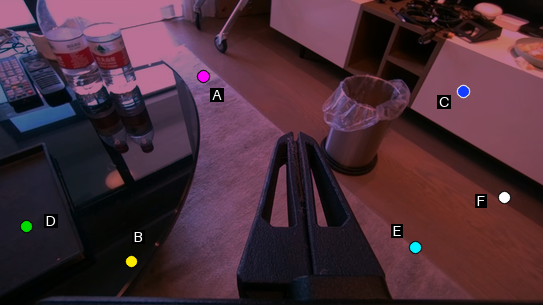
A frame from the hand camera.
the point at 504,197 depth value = 1009 mm
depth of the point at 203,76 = 1448 mm
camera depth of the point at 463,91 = 978 mm
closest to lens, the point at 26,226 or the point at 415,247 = The point at 26,226
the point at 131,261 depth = 351 mm
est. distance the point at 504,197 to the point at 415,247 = 457 mm
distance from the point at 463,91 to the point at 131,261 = 1133 mm
